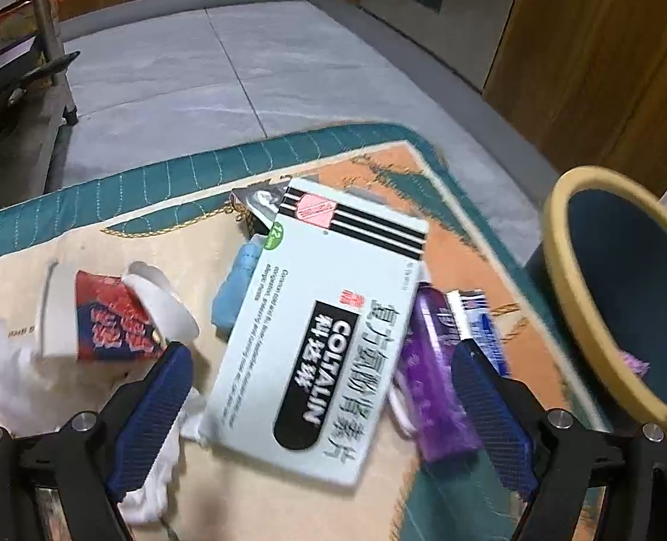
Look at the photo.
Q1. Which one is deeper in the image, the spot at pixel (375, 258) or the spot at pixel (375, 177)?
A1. spot at pixel (375, 177)

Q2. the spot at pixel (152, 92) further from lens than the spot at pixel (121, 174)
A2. Yep.

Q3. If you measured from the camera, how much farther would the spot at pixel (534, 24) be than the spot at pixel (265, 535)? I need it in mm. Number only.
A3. 325

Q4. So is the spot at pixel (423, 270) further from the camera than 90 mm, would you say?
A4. Yep.

